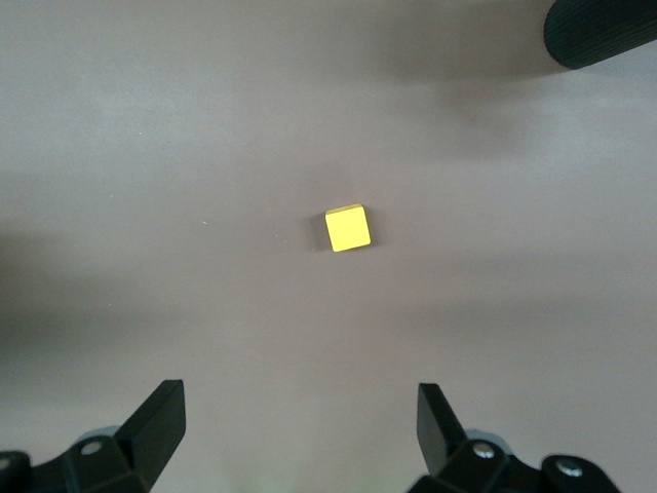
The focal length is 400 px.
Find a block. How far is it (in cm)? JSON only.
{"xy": [345, 221], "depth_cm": 50.5}
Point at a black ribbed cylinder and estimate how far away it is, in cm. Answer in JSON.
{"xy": [587, 31], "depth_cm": 42.9}
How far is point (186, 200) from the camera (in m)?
0.547
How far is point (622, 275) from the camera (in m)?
0.575
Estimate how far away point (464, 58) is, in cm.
51.2
